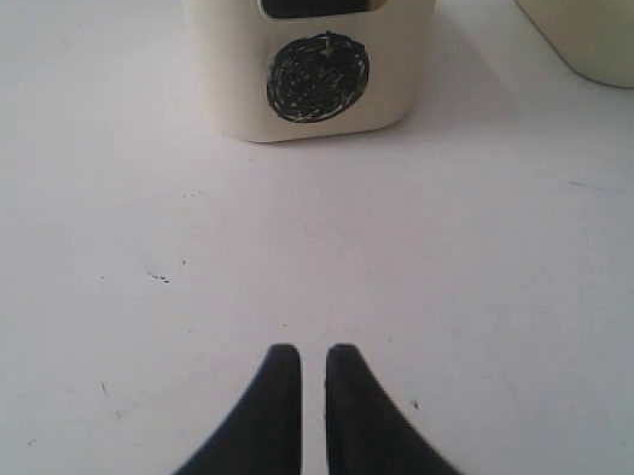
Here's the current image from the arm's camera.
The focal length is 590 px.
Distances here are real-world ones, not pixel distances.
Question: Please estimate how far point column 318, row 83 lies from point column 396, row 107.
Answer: 6.7 centimeters

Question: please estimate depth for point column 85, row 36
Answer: 54.3 centimeters

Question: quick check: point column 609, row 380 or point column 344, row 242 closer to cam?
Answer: point column 609, row 380

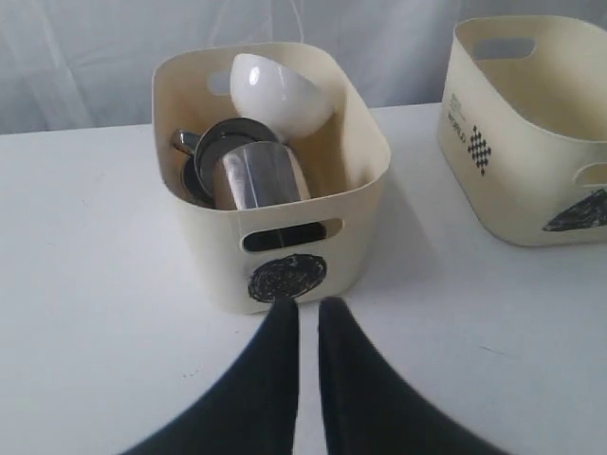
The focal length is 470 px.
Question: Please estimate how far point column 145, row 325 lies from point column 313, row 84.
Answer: 28.3 centimeters

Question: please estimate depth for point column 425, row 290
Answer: 45.1 centimeters

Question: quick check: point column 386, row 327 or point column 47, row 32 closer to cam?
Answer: point column 386, row 327

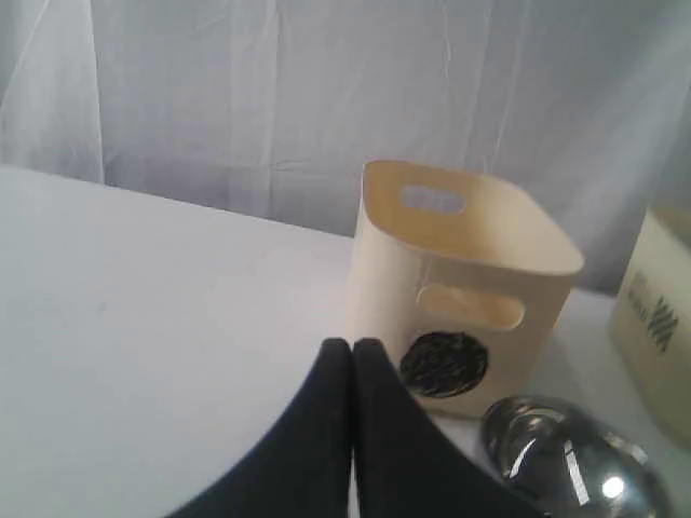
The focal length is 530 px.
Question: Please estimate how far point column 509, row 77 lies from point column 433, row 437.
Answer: 67.4 centimeters

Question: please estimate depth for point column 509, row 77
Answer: 68.0 centimeters

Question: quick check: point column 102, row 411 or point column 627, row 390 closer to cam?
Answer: point column 102, row 411

